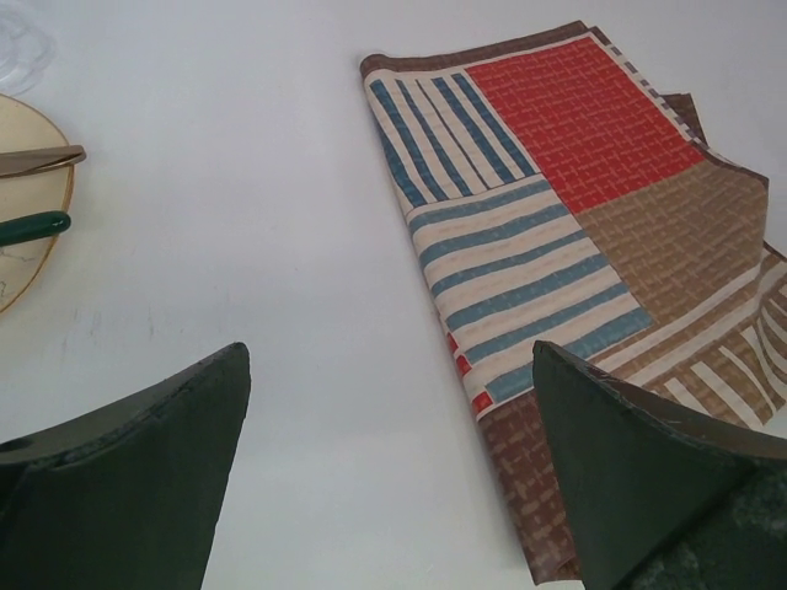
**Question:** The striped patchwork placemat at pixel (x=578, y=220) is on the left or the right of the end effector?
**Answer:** right

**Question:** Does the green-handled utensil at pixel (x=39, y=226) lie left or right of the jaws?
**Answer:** left

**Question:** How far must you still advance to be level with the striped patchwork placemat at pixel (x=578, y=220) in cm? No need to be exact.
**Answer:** 21 centimeters

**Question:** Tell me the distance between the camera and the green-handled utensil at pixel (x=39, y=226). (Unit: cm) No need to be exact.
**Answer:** 28 centimeters

